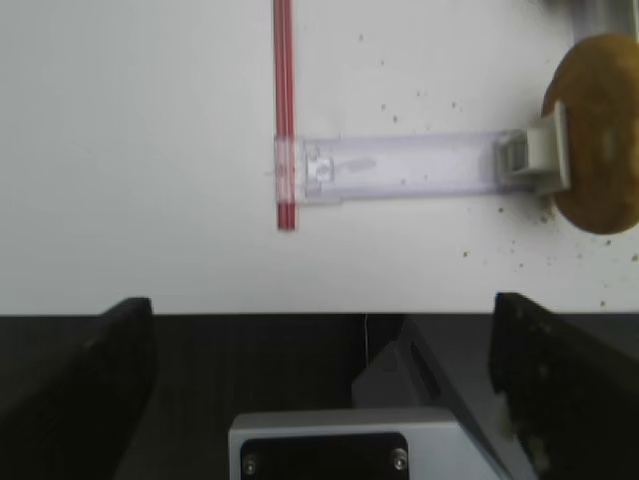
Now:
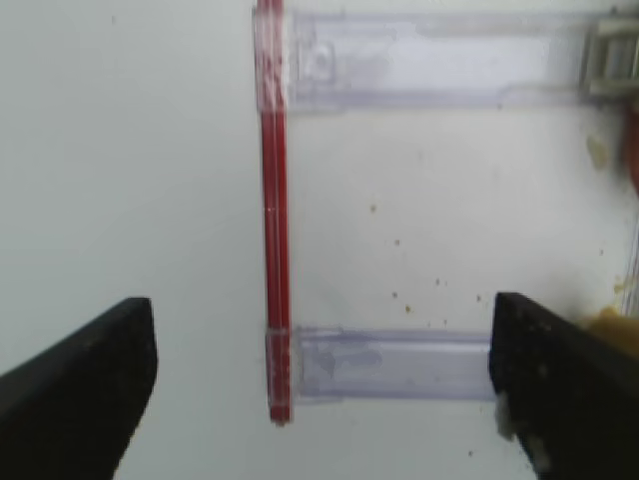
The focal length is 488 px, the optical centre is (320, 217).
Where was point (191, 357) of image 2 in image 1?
[211, 168]
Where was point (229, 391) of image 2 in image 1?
[243, 201]
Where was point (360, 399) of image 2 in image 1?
[358, 204]
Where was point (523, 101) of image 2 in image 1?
out of view
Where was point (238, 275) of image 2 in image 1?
[255, 91]
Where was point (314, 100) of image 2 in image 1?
out of view
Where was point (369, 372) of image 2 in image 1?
[366, 177]
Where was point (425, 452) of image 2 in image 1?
[419, 257]
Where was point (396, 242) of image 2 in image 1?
[384, 58]
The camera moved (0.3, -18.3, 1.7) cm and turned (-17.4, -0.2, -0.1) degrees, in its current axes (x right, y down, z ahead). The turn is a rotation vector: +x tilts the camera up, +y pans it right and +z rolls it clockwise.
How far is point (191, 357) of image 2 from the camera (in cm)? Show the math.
Match in image 1: (211, 168)
Lens distortion: small
Corrected for the turn = (211, 168) rotated by (17.4, 0.2, 0.1) degrees = (204, 8)
Shift in y = 8 - 357 = -349 px
Pixels from centre = 8 - 217 = -209 px
Depth = (focal length * move down - pixels from centre * move ahead) / shift = (488 * (-18.3) - (-209) * 1.7) / (-349) = (-8930.4 - (-355.3)) / (-349) = -8575.1 / (-349) = 24.6 cm
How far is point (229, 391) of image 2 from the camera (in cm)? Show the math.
Match in image 1: (243, 201)
Lens distortion: small
Corrected for the turn = (243, 201) rotated by (17.4, 0.2, 0.1) degrees = (240, 46)
Shift in y = 46 - 391 = -345 px
Pixels from centre = 46 - 217 = -171 px
Depth = (focal length * move down - pixels from centre * move ahead) / shift = (488 * (-18.3) - (-171) * 1.7) / (-345) = (-8930.4 - (-290.7)) / (-345) = -8639.7 / (-345) = 25.0 cm
